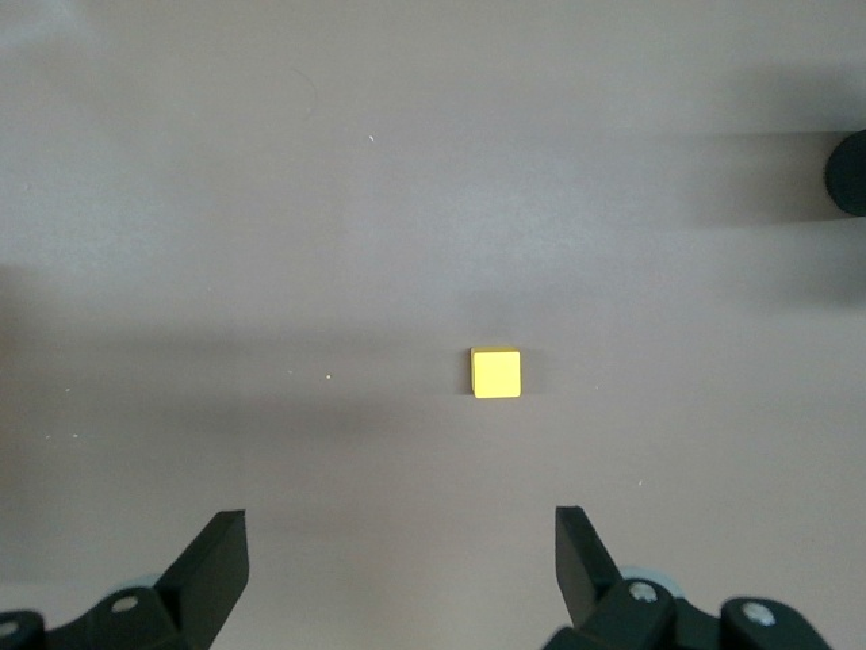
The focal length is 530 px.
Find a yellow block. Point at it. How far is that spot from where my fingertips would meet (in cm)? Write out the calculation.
Where the fingertips would meet: pixel (401, 517), depth ≈ 16.4 cm
Yellow block: pixel (494, 364), depth ≈ 56.2 cm
Ahead = object depth − fingertip depth = 56.2 − 16.4 = 39.8 cm
Right of the fingertips ≈ 7.3 cm
Down from the fingertips ≈ -1.9 cm
Total distance = √(ahead² + right² + down²) = √(39.8² + 7.3² + (-1.9)²) = 40.5 cm
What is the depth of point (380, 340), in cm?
60.8
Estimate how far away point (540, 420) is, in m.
0.62
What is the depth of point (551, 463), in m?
0.62
